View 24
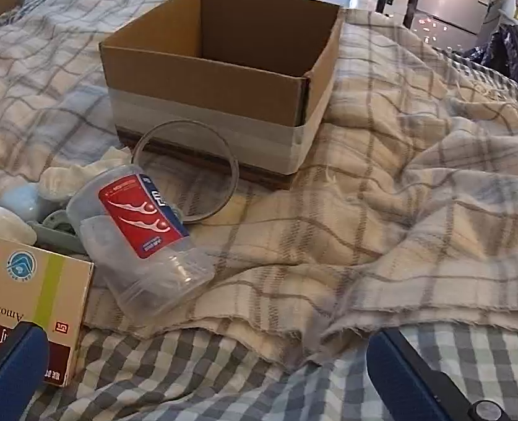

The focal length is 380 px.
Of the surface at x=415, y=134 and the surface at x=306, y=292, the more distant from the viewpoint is the surface at x=415, y=134.
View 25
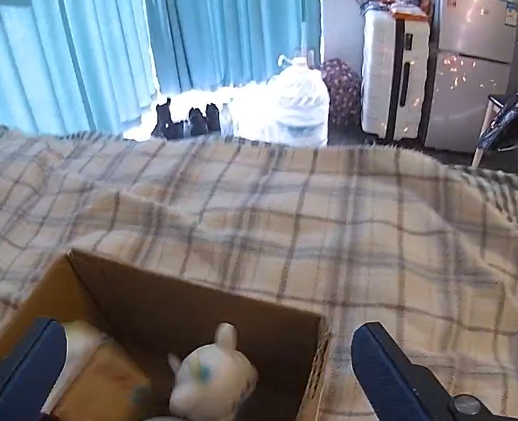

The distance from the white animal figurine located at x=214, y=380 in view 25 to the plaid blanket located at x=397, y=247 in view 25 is 211 mm.
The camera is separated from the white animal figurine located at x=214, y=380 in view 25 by 217 mm.
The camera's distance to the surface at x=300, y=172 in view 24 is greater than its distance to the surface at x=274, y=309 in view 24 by 114 mm.
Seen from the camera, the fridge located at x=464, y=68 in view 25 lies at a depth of 1487 mm.
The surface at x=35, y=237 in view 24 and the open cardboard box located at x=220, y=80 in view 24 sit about 183 mm from each other.
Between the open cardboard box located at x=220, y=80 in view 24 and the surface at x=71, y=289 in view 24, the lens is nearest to the surface at x=71, y=289 in view 24.
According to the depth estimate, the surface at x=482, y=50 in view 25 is 1427 mm from the camera.
